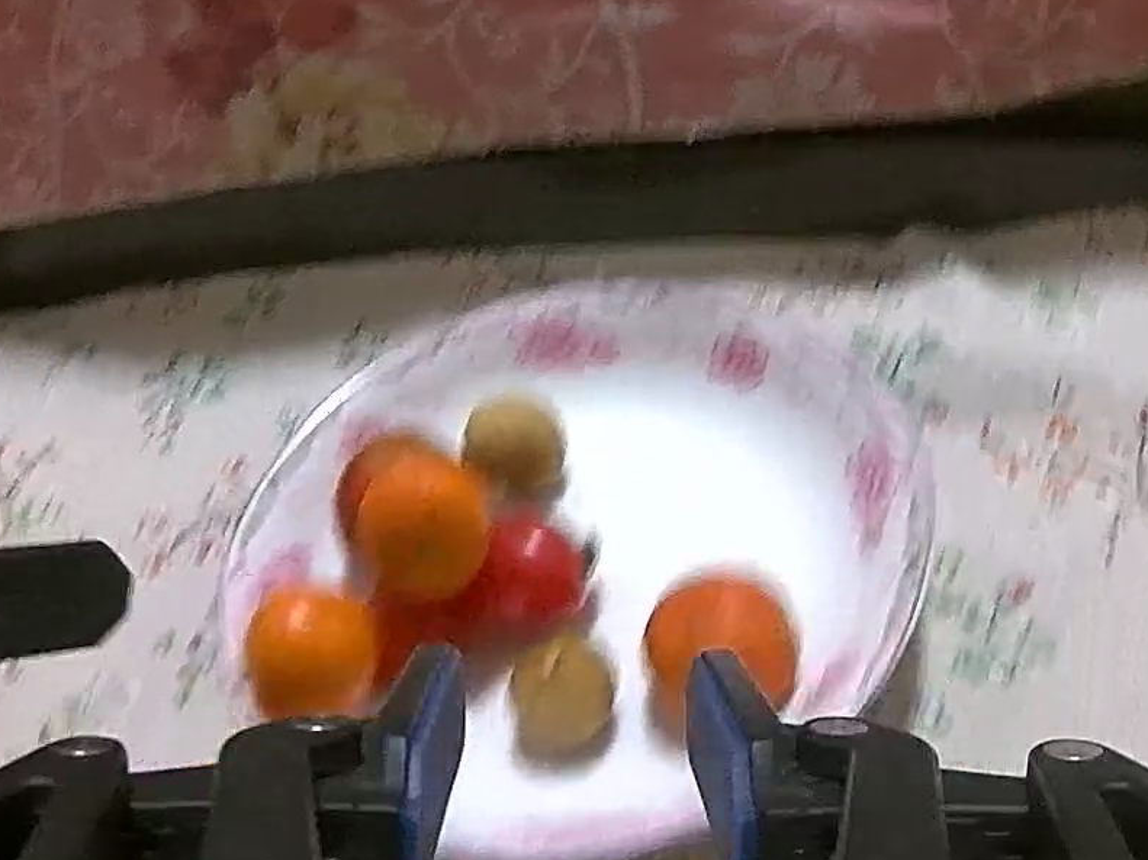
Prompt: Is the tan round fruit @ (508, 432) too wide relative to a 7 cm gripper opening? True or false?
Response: false

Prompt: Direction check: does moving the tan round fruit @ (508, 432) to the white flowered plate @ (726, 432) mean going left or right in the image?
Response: right

